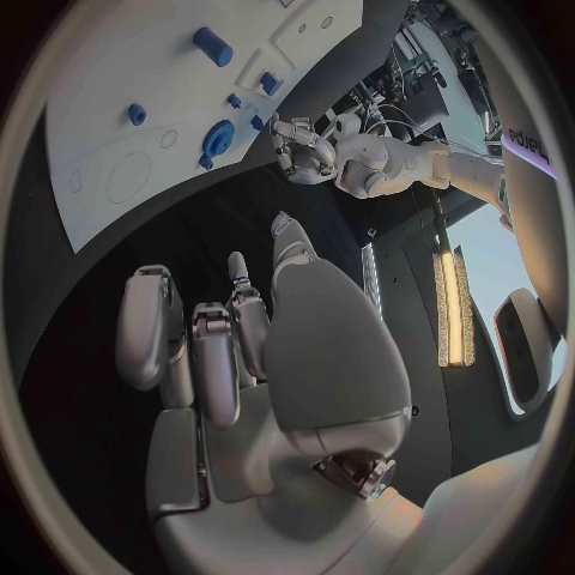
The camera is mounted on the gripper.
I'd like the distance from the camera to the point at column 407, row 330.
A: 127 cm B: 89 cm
A
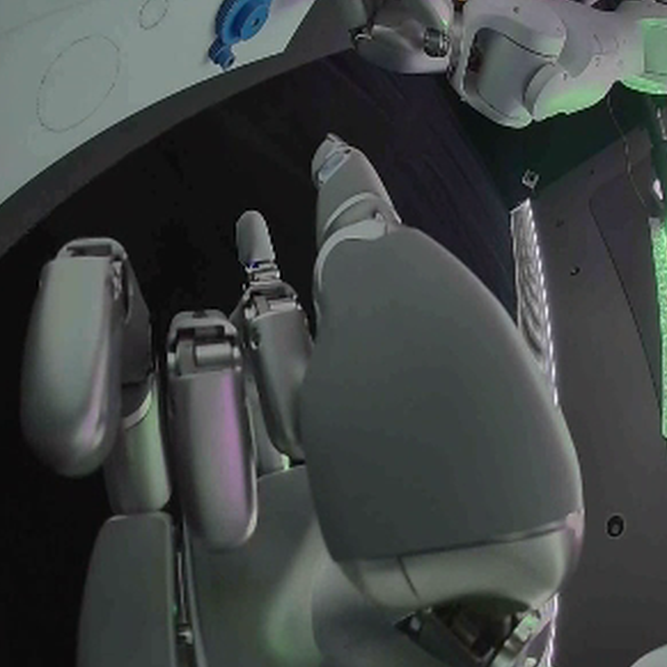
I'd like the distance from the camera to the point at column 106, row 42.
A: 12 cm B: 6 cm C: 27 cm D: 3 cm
A
